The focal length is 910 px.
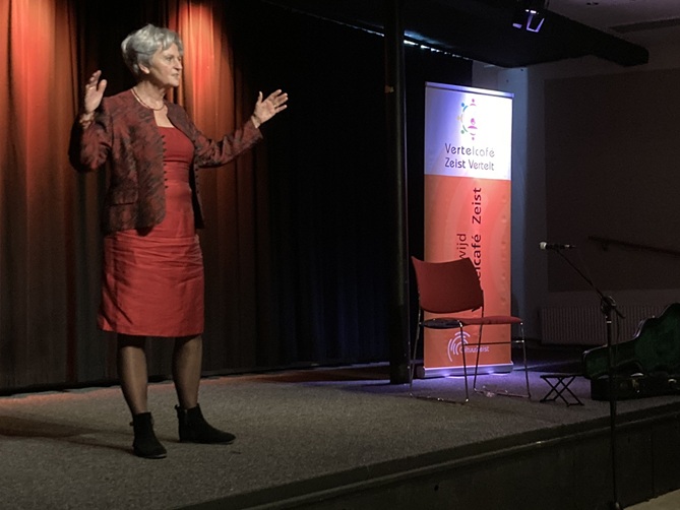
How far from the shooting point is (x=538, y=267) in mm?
8890

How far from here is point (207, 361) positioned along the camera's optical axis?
6.20 meters

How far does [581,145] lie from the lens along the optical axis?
869 centimetres

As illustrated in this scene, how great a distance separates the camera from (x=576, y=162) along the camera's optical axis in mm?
8710

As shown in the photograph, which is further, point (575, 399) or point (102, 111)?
point (575, 399)

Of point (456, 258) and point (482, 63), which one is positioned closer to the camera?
point (456, 258)

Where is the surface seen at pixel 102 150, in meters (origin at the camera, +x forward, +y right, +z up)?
(2.94, -0.77, 0.34)

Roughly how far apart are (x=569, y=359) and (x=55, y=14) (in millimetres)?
4577

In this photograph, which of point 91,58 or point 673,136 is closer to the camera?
point 91,58

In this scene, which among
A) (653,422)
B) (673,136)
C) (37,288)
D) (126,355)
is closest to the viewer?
(126,355)

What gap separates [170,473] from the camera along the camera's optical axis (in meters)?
2.74

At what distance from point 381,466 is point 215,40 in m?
4.14

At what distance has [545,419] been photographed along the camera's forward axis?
157 inches

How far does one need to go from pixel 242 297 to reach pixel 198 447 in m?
3.31

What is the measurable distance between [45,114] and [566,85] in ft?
17.3

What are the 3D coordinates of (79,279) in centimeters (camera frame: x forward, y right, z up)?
(552, -158, -15)

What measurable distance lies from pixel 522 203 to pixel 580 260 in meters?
0.83

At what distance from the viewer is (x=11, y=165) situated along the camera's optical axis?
5200mm

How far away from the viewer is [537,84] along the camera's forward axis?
29.4ft

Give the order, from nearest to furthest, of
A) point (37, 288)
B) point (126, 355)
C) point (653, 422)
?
point (126, 355)
point (653, 422)
point (37, 288)

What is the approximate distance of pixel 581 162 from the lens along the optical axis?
8.69 m

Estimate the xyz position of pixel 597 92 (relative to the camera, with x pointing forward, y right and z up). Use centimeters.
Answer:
(863, 243, 153)

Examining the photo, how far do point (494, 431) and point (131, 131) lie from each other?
1.82 m
